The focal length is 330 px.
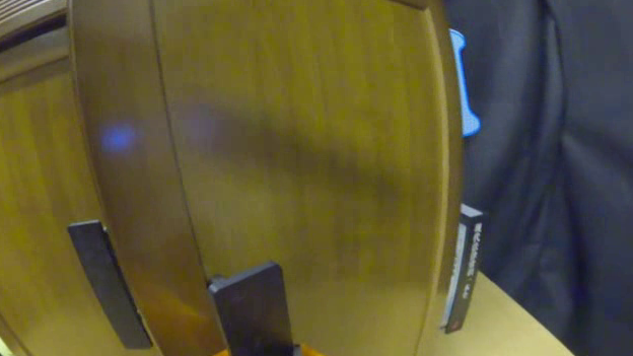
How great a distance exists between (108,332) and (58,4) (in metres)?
0.22

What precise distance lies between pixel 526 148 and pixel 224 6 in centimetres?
82.0

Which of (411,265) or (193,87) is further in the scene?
(411,265)

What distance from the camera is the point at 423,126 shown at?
0.17 m

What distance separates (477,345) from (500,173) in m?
0.48

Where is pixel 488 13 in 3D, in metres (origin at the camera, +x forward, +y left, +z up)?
(0.619, -0.435, 0.463)

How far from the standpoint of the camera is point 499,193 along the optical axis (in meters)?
0.72

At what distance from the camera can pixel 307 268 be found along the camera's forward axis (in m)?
0.15

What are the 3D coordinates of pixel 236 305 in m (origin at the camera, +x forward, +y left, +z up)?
(0.102, 0.027, -0.050)

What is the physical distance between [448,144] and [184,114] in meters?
0.14

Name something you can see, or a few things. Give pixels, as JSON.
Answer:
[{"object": "slim dark box", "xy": [462, 271]}]

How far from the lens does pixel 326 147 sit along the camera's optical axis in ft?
0.47

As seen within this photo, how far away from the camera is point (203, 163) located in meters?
0.11

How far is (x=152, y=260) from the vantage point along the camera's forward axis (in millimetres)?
103

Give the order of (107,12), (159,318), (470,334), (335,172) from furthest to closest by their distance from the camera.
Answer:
(470,334), (335,172), (159,318), (107,12)

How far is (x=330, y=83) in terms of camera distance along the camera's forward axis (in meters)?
0.14

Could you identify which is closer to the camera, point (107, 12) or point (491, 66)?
point (107, 12)

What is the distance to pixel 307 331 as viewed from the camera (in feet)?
0.52
